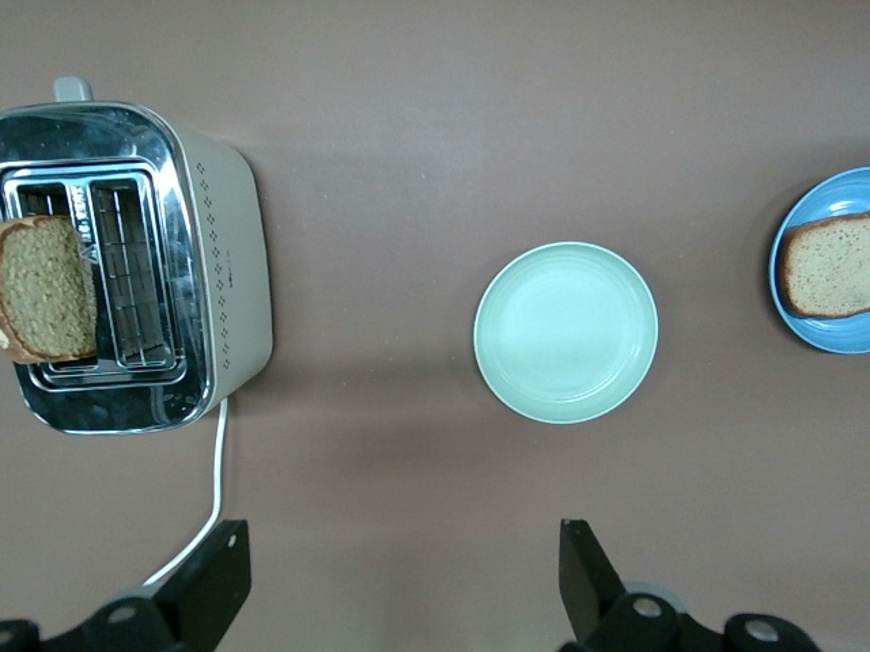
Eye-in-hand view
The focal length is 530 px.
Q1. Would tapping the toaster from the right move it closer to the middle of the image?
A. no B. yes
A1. A

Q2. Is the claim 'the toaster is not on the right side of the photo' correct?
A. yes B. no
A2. A

